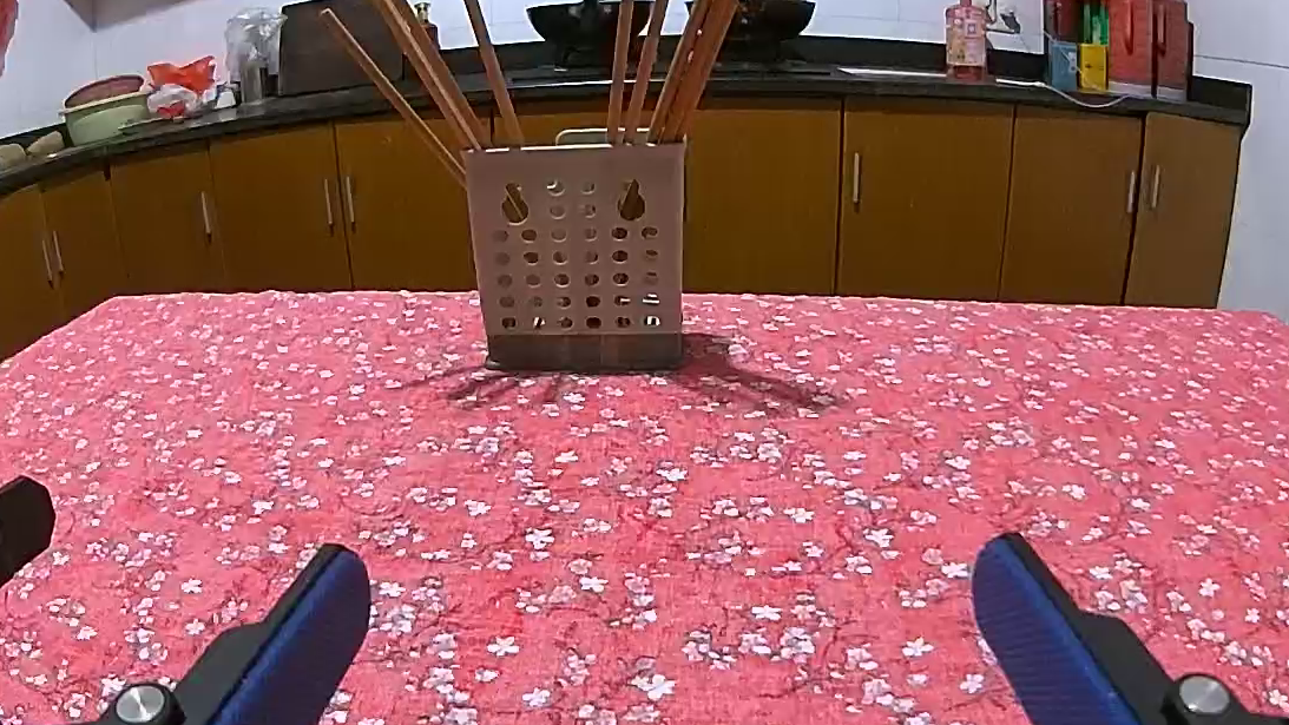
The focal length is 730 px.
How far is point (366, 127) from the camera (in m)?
1.514
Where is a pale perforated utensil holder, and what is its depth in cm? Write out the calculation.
Pixel: (572, 228)
Endpoints: (474, 257), (681, 257)
Apparent span = 681 - 474 = 207 px
Real span: about 12.9 cm
Distance = focal length * real span / apparent span = 730 * 12.9 / 207 = 45.5 cm
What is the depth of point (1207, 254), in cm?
161.4
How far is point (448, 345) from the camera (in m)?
0.507
